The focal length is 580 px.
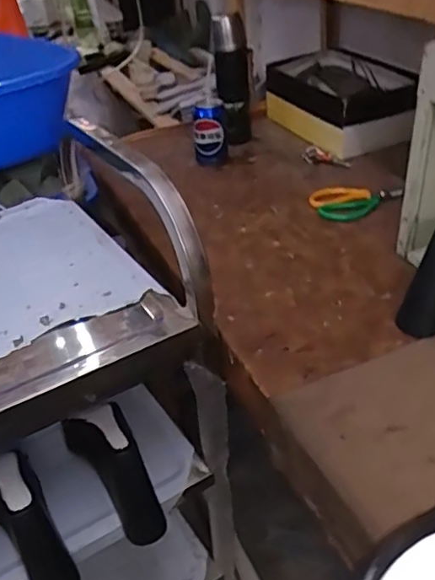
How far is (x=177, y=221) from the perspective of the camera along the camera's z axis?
651mm

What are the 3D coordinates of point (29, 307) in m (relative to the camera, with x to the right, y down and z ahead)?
(-0.235, 0.022, 0.720)

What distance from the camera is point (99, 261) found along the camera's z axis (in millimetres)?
790

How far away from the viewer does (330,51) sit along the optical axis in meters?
1.262

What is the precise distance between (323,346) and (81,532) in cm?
41.0

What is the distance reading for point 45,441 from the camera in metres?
0.810

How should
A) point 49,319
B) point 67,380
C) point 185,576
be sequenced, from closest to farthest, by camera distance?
point 67,380 < point 49,319 < point 185,576

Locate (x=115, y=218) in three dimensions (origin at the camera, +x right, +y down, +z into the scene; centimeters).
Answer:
(-19.9, -14.0, 113.3)

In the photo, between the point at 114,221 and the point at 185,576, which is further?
the point at 114,221

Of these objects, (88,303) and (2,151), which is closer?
(88,303)

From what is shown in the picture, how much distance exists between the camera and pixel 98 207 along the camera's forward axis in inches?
43.05

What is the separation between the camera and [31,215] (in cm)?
91.6

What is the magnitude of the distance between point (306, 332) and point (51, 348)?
0.298 metres

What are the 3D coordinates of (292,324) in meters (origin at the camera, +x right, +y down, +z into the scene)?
(0.091, 0.043, 0.698)

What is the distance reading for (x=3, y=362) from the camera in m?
0.640

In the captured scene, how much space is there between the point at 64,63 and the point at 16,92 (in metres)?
0.105

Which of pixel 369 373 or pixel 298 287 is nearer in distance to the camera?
pixel 369 373

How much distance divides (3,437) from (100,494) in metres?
0.250

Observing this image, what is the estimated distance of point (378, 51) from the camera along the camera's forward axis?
4.214 ft

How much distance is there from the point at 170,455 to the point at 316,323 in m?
0.319

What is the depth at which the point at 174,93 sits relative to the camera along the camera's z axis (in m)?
1.467

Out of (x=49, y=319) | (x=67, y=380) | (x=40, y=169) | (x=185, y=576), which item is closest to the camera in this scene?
(x=67, y=380)

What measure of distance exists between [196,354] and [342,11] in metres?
0.858
